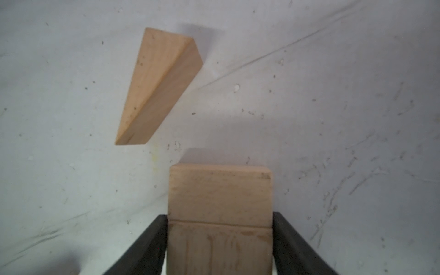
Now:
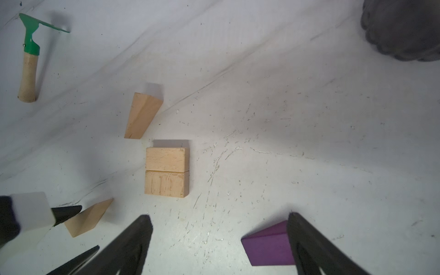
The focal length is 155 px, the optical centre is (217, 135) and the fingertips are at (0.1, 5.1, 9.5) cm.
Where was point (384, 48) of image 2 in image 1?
out of view
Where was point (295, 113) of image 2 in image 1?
out of view
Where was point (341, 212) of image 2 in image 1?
out of view
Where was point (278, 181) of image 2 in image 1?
out of view
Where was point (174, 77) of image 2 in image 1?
[228, 12]
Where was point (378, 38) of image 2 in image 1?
out of view
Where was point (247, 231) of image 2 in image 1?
out of view
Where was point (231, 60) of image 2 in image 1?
out of view
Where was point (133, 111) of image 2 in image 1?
[141, 74]
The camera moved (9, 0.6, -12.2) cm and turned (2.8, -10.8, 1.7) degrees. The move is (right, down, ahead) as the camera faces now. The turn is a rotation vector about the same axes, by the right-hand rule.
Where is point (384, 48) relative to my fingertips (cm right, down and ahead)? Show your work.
In image 1: out of view, so can't triangulate
Depth by eye ≈ 15.4 cm
Right of the camera ≈ 16.7 cm
Down from the camera ≈ -8.1 cm
From the fingertips = (right, down, depth) - fingertips = (16.7, -8.1, 15.4) - (0.1, 5.1, 9.5) = (16.6, -13.2, 5.9) cm
Would the fingertips close on that exact spot? no
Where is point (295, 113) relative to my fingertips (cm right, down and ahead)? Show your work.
In image 1: out of view, so can't triangulate
Depth by eye ≈ 18.0 cm
Right of the camera ≈ 9.1 cm
Down from the camera ≈ -2.4 cm
From the fingertips = (right, down, depth) - fingertips = (9.1, -2.4, 18.0) - (0.1, 5.1, 9.5) = (9.0, -7.5, 8.5) cm
Would the fingertips close on that exact spot? no
